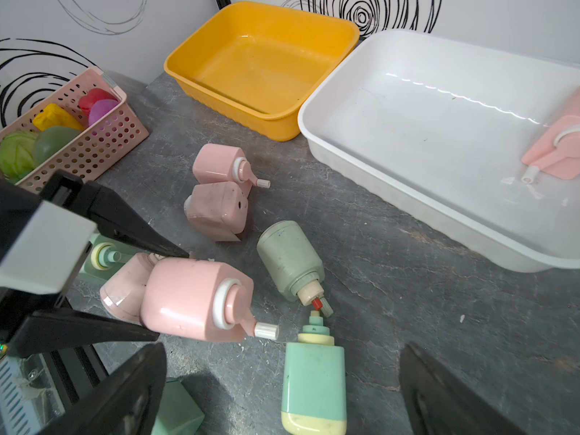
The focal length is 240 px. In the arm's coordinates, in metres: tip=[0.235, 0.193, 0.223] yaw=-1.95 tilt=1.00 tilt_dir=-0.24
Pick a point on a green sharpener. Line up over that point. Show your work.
Green sharpener: pixel (314, 380)
Where the gripper would land: (317, 361)
Offset right in the image ≈ -0.003 m
Offset up in the image ≈ -0.013 m
Image right, in the arm's axes = (cos(yaw), sin(yaw)) = (cos(-1.95), sin(-1.95)) = (-0.370, -0.929)
Image up, in the arm's axes = (-sin(yaw), cos(yaw)) = (0.929, -0.370)
Move = offset right · image right + offset up · image up = -0.003 · (-0.370, -0.929) + (-0.013) · (0.929, -0.370) = (-0.011, 0.008) m
Target = tip + move = (0.235, 0.193) + (-0.011, 0.008) = (0.224, 0.201) m
Distance to move = √((-0.011)² + 0.008²) = 0.014 m
Lined up to begin with (within 0.02 m)? 0.014 < 0.02, so yes
